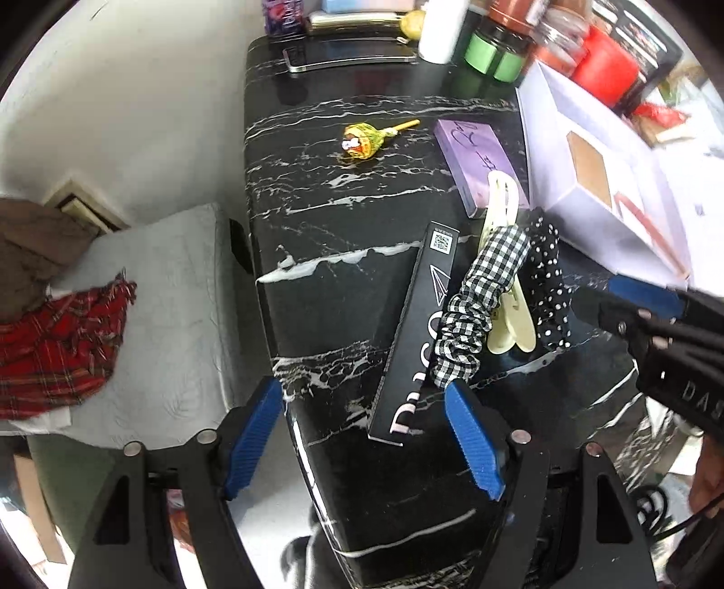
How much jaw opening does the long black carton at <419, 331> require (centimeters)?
1.9 cm.
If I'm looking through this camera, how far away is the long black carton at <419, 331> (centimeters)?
13.2 cm.
